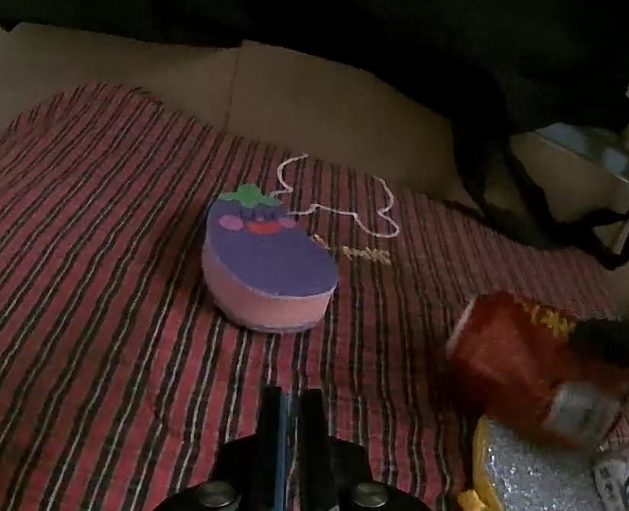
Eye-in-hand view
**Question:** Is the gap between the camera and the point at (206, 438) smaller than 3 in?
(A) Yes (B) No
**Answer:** B

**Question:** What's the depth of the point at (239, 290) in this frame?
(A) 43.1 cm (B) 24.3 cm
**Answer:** B

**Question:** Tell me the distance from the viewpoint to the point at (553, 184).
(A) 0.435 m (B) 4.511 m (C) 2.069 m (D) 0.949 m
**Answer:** A

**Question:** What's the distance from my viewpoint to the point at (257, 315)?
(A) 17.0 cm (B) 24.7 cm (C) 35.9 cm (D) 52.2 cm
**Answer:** B

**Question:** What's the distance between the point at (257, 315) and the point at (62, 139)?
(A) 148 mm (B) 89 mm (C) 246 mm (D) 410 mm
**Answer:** C

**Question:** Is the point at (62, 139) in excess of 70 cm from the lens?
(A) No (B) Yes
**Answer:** A

